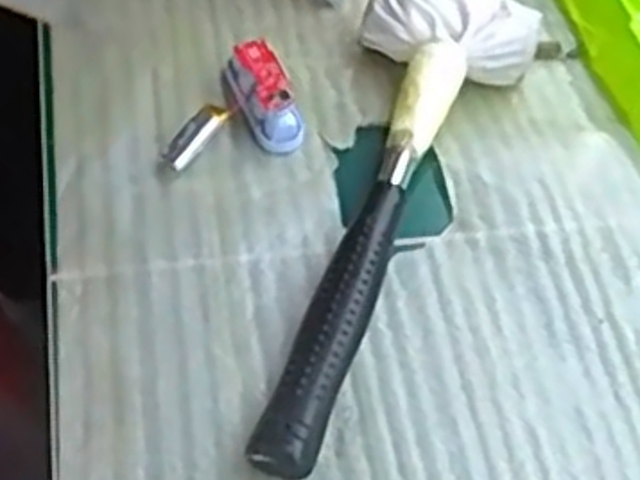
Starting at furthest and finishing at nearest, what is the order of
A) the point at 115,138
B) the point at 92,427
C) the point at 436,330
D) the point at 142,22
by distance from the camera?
the point at 142,22, the point at 115,138, the point at 436,330, the point at 92,427

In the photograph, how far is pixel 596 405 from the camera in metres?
0.403

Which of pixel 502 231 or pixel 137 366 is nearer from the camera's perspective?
pixel 137 366

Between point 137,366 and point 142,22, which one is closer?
point 137,366

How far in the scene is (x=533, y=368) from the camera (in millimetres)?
412

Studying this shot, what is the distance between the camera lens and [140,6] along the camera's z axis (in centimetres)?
52.6

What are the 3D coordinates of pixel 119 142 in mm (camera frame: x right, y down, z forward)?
(-91, -44, 467)

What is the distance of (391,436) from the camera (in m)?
0.386

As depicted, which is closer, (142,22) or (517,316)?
(517,316)

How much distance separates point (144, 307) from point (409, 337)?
0.106 m

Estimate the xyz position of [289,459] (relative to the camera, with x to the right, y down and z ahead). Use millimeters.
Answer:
(-11, 78, 365)

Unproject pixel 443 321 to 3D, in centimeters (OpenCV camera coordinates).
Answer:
(4.9, 3.3, 42.3)

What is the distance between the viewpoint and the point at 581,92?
1.654 feet

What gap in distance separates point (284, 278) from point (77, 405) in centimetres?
9.9

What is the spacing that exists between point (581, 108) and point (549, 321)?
120mm

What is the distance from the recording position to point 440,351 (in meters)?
0.413

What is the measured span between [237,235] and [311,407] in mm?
94

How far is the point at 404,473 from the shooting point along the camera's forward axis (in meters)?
0.378

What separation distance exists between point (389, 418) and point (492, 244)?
3.80 inches

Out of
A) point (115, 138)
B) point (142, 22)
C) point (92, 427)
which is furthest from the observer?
point (142, 22)

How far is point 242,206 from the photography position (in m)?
0.448

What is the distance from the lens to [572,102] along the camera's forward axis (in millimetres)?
499

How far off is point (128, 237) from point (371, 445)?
13.5 centimetres
